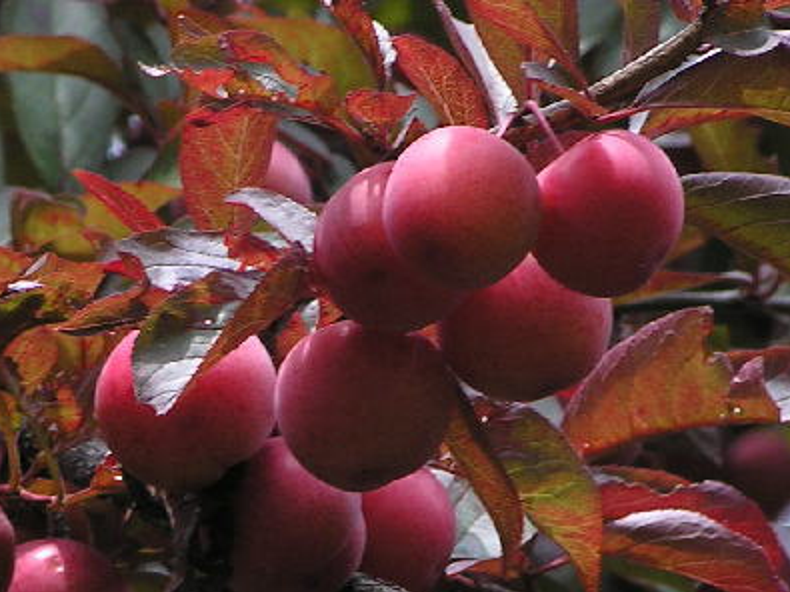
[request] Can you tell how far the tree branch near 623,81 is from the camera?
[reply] 46.5 cm.
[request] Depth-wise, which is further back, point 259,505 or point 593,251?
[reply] Point 259,505.
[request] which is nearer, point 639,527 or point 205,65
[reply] Point 205,65.
